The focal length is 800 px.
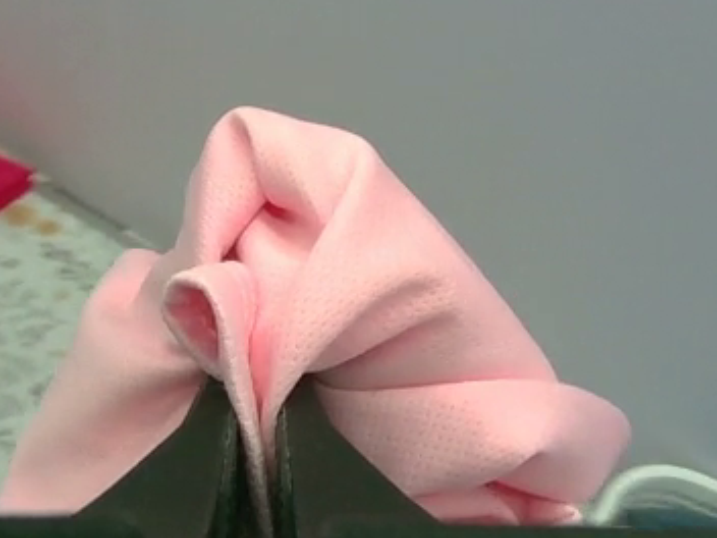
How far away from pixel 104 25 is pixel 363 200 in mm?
686

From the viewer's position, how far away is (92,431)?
0.477ft

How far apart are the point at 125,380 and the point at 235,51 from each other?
578 mm

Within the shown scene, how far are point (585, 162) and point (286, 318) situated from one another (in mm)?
490

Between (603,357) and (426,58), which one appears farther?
(603,357)

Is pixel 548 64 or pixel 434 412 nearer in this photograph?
pixel 434 412

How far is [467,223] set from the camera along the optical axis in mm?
657

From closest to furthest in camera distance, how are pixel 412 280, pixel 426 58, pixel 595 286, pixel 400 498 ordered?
pixel 400 498, pixel 412 280, pixel 426 58, pixel 595 286

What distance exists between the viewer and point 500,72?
569mm

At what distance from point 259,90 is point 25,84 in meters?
0.328

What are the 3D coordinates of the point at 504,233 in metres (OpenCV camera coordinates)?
(0.112, -0.028, 0.644)

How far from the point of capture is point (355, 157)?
141 mm

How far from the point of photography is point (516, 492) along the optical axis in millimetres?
145

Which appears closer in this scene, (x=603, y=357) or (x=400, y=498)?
(x=400, y=498)

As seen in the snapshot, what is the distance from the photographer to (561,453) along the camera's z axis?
13.8 cm

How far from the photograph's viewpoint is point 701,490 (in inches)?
26.60

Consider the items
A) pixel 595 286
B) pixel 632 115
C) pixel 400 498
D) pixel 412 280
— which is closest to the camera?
pixel 400 498

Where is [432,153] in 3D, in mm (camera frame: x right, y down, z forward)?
(56, -90, 635)

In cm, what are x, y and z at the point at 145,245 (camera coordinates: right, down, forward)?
(-24.2, -2.7, 89.0)

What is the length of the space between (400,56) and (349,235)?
495mm

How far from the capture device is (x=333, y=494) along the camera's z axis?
0.280 feet

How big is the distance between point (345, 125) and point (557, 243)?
0.192m

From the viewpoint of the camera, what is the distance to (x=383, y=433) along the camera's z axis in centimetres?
13.6
